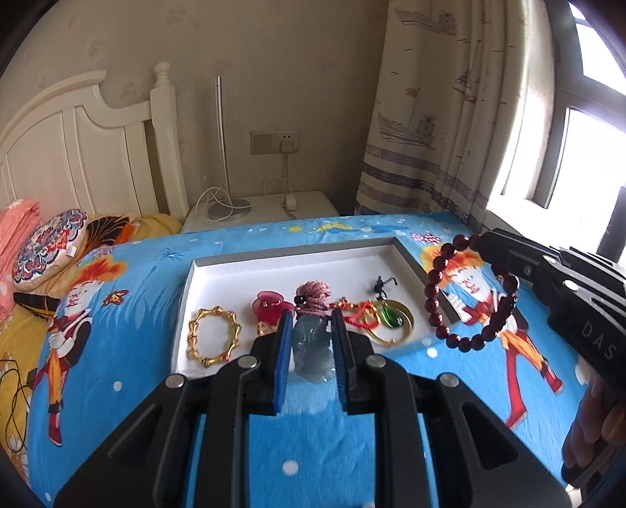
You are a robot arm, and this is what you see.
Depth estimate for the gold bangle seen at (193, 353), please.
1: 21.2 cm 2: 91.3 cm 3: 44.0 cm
1
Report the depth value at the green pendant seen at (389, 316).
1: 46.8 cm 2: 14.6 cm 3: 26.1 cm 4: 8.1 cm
3
